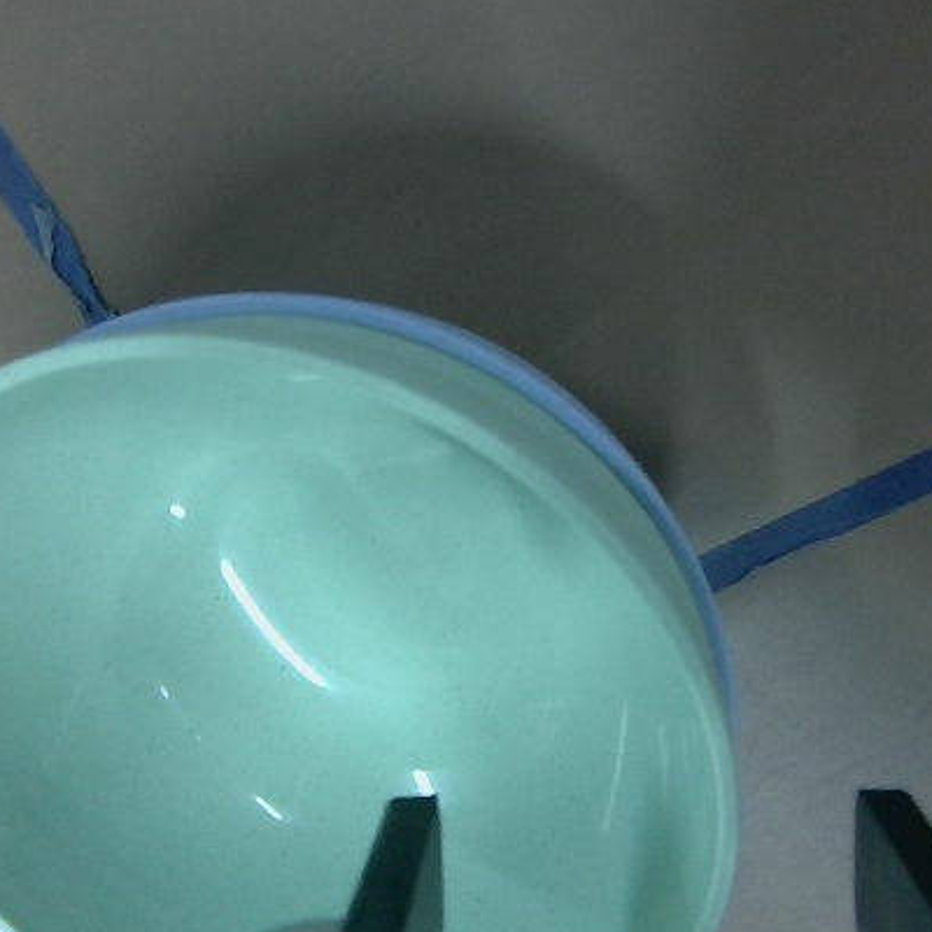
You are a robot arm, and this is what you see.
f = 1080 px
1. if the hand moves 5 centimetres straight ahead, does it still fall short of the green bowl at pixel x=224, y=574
yep
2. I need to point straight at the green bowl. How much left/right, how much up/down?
left by 8.7 centimetres, up by 2.3 centimetres
